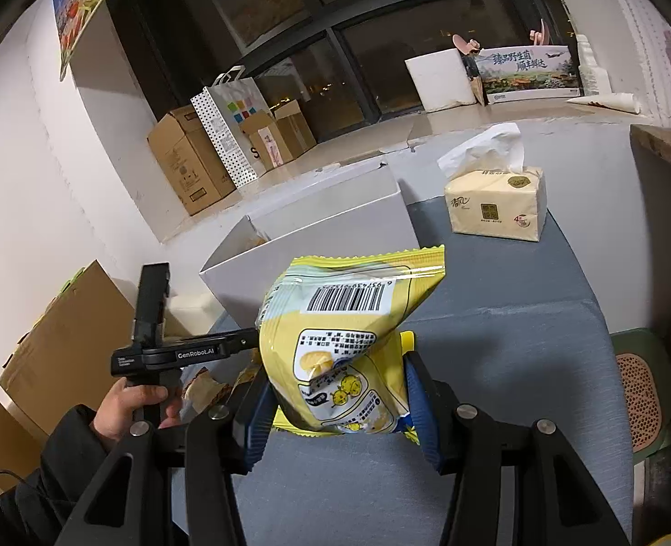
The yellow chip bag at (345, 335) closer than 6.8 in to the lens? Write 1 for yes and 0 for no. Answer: 1
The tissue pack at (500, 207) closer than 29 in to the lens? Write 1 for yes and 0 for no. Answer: 1
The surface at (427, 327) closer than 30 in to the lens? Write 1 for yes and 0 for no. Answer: 1
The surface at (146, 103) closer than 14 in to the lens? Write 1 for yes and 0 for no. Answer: 0
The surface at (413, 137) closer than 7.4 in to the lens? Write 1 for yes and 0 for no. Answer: 0
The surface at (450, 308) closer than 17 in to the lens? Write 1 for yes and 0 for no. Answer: 1
